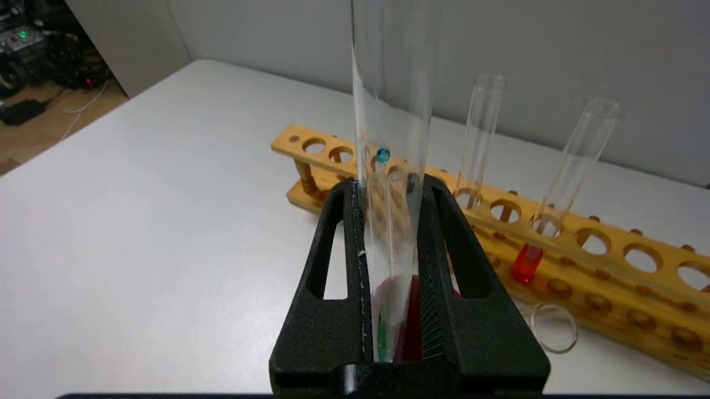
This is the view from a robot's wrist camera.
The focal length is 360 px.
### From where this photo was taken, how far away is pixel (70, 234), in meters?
0.401

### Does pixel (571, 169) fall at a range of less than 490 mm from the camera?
yes

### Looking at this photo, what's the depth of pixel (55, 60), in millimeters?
2208

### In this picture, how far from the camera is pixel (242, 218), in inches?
15.8

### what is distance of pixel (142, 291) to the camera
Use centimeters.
34.6

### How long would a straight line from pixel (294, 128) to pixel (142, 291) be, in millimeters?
215

